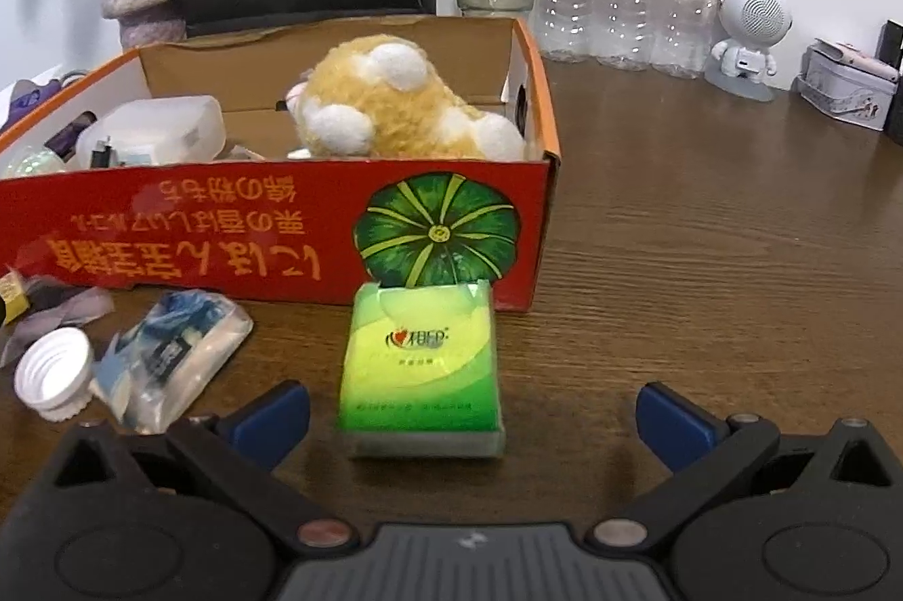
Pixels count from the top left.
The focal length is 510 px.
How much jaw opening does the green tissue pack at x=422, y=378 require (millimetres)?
Best guess: 49 millimetres.

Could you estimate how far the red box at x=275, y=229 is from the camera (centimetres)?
Estimated at 17.8 centimetres.

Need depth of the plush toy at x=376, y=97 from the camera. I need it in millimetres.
Roughly 181 millimetres from the viewpoint.

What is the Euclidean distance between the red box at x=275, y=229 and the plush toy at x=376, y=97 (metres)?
That's roughly 0.062 metres.

